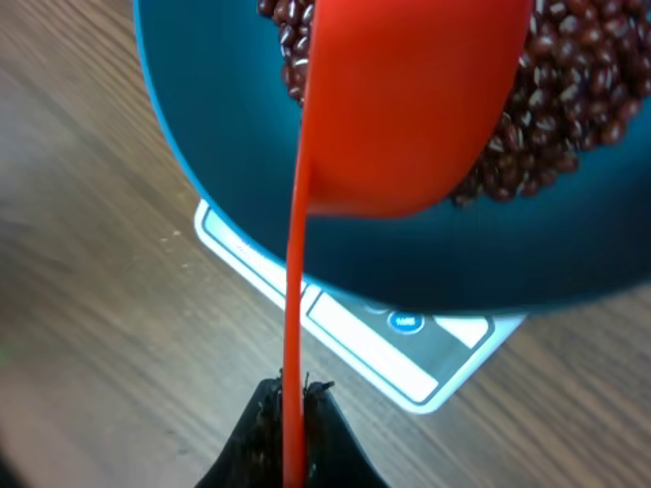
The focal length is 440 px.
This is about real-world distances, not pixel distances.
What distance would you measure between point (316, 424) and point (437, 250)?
0.078m

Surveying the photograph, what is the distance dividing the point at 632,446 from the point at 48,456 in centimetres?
39.0

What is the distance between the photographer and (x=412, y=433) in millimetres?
219

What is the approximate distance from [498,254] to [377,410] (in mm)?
130

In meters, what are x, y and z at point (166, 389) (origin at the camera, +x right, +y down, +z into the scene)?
(-0.103, 0.094, 0.278)

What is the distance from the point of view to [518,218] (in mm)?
138

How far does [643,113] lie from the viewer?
0.128 meters

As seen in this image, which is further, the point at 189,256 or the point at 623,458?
the point at 189,256

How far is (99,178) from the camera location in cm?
27.5

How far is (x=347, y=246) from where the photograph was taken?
0.431 feet

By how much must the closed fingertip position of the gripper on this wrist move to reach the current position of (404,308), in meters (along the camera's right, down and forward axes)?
(0.023, -0.020, 0.008)

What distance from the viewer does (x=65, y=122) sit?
0.280 m

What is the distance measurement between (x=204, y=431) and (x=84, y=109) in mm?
218

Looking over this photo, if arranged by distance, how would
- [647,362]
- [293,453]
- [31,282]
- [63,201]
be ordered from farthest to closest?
[31,282] → [63,201] → [647,362] → [293,453]

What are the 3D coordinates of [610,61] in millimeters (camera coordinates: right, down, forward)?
(79, -51, 125)

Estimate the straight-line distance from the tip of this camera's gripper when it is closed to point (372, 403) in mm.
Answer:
141

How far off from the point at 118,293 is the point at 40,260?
0.259 ft

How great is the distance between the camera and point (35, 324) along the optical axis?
32.1 centimetres

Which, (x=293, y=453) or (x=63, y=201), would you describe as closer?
(x=293, y=453)

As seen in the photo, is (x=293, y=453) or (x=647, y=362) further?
(x=647, y=362)

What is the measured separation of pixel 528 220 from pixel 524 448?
120 mm

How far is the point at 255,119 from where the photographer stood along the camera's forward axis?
152 mm

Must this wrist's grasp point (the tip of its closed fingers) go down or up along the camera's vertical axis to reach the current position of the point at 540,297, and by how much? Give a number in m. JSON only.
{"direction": "up", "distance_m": 0.023}

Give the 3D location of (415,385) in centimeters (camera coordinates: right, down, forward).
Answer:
(4.0, 6.3, 19.7)

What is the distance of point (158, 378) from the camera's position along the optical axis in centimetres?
28.0

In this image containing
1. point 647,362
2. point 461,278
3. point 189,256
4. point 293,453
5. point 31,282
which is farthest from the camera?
point 31,282

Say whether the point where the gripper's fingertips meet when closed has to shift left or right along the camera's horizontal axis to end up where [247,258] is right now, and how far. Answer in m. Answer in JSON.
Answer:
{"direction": "left", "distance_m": 0.035}
